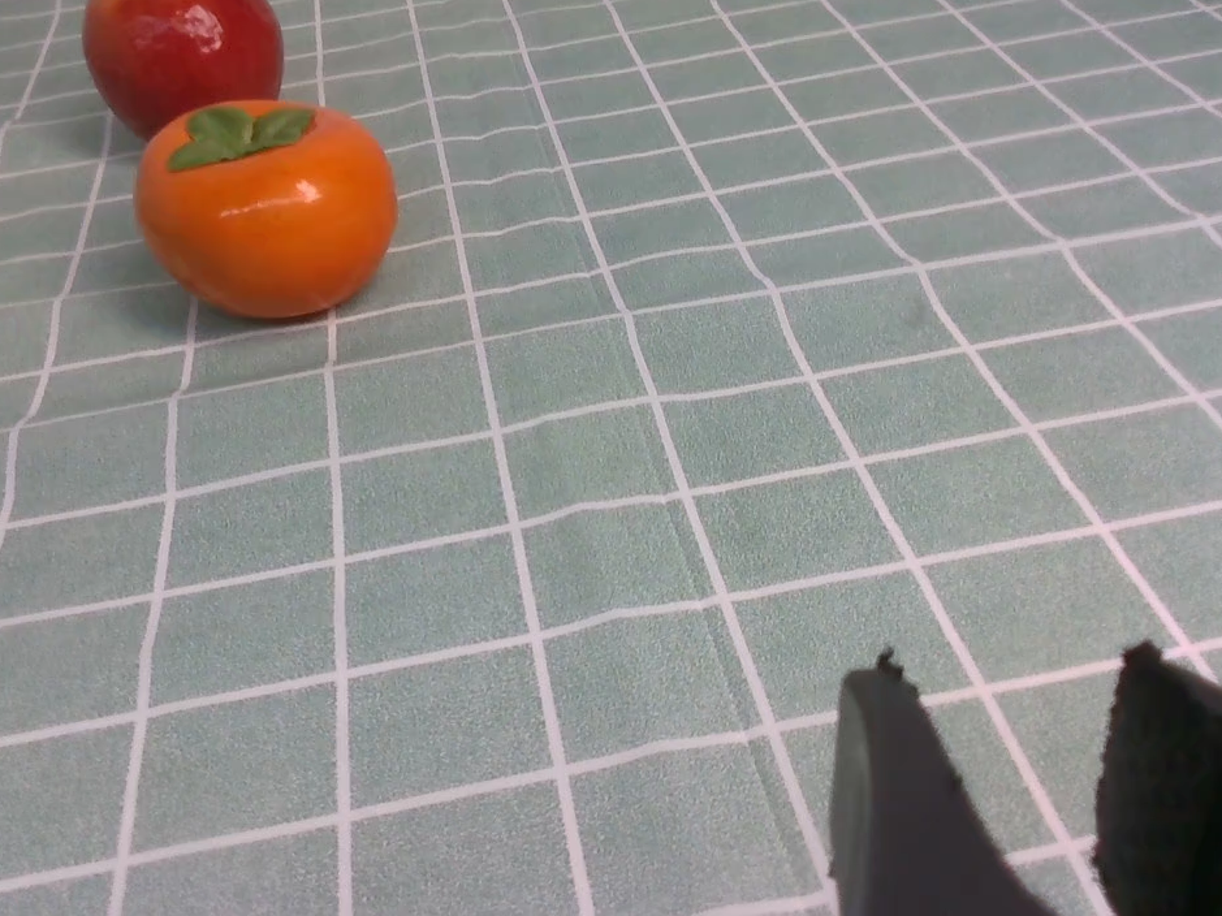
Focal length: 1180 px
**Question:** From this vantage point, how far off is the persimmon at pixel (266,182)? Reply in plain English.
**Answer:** The persimmon at pixel (266,182) appears at a camera distance of 365 millimetres.

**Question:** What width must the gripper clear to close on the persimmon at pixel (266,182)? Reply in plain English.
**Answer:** The persimmon at pixel (266,182) has a width of 82 millimetres.

